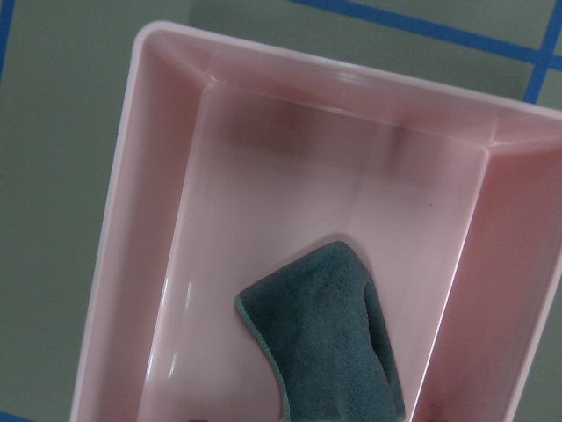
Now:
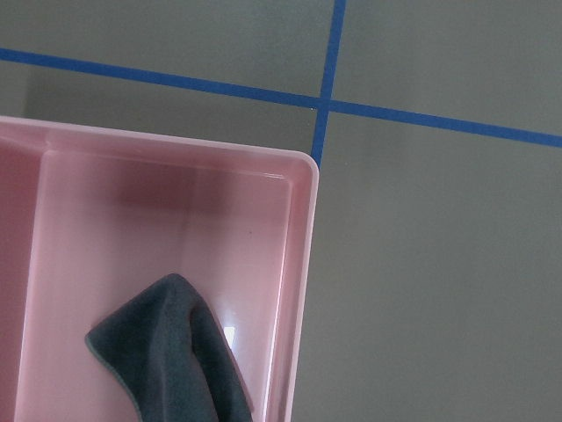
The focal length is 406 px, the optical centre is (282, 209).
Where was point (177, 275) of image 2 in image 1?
[344, 243]
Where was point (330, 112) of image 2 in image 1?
[550, 70]
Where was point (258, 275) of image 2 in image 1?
[432, 254]
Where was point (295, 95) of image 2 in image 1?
[509, 44]
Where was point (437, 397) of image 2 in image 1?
out of view
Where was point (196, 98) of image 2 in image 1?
[388, 36]
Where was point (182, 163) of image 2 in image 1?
[363, 115]
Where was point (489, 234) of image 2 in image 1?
out of view
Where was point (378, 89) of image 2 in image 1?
out of view
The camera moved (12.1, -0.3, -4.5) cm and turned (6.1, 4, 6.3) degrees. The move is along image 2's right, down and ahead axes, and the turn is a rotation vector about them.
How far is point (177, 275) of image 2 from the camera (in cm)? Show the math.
In image 1: (344, 243)
Lens distortion: small
Corrected for the turn = (344, 243) rotated by (-6.1, -4, -6.3) degrees = (322, 281)
Parallax in x = 322 - 177 = 145 px
Pixels from centre = 322 - 282 = 40 px
Depth = (focal length × move right - pixels from centre × move ahead) / parallax = (406 × 12.1 - 40 × (-4.5)) / 145 = (4912.6 - (-180)) / 145 = 5092.6 / 145 = 35.1 cm
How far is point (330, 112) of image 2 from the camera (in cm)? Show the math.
In image 1: (550, 70)
Lens distortion: small
Corrected for the turn = (550, 70) rotated by (-6.1, -4, -6.3) degrees = (490, 96)
Parallax in x = 490 - 330 = 160 px
Pixels from centre = 490 - 282 = 208 px
Depth = (focal length × move right - pixels from centre × move ahead) / parallax = (406 × 12.1 - 208 × (-4.5)) / 160 = (4912.6 - (-936)) / 160 = 5848.6 / 160 = 36.6 cm
